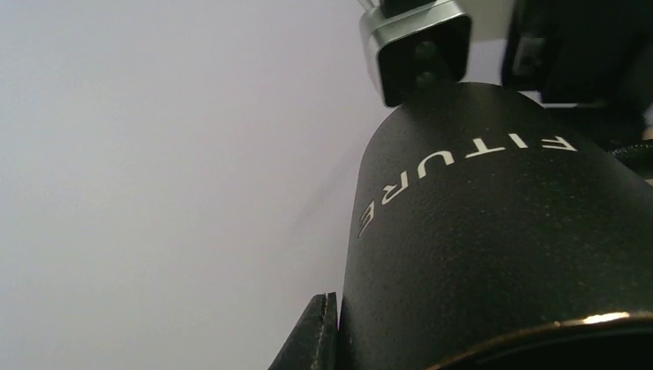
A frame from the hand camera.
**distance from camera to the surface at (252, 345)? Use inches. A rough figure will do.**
approx. 16in

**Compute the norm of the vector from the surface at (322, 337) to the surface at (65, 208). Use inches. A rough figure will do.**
approx. 14in

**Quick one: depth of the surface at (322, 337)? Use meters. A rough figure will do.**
approx. 0.07m

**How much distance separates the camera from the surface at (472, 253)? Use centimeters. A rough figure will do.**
approx. 6cm

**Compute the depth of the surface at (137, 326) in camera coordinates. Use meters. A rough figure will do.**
approx. 0.36m

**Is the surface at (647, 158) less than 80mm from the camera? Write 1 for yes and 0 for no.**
0

